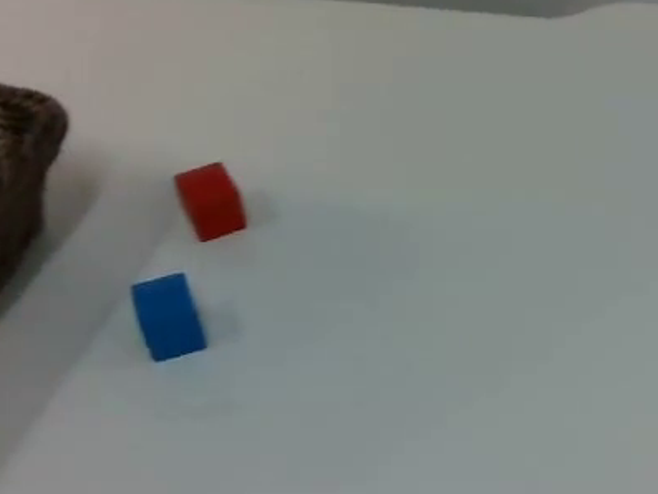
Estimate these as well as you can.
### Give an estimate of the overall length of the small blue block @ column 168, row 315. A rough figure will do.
0.04 m

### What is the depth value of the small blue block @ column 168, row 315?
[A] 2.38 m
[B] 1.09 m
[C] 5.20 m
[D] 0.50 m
D

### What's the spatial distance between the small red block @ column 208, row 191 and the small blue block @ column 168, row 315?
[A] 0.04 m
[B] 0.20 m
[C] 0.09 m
C

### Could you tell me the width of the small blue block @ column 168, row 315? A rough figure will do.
0.03 m

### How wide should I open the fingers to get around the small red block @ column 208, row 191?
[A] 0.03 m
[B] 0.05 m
A

